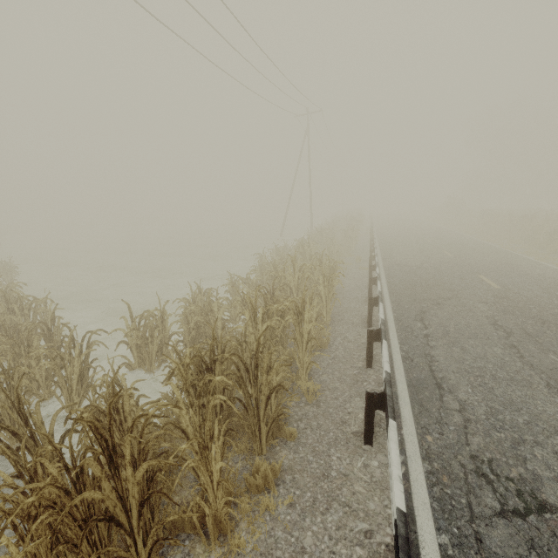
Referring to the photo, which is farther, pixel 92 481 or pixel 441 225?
pixel 441 225

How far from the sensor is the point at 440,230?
26.9m

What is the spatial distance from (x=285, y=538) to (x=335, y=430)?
1.63 m

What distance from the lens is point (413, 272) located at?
12.3 metres

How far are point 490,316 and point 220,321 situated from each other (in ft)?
23.5

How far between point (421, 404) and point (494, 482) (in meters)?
1.35

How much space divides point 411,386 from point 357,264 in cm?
1090

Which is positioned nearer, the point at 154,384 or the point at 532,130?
the point at 154,384

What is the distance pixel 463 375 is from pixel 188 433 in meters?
4.81

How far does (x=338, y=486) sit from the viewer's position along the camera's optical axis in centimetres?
345

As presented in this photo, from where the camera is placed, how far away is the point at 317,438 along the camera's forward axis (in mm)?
4180

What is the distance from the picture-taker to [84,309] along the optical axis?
12203mm

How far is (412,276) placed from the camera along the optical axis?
1163 centimetres

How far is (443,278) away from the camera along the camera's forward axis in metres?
11.0

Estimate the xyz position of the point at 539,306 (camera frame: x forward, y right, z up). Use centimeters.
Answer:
(787, 734, -77)

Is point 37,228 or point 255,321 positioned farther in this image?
point 37,228

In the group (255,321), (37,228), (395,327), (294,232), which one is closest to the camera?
(255,321)

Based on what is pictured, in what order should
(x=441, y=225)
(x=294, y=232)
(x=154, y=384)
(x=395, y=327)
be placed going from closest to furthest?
(x=154, y=384) < (x=395, y=327) < (x=441, y=225) < (x=294, y=232)

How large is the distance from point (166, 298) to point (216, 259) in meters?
9.93
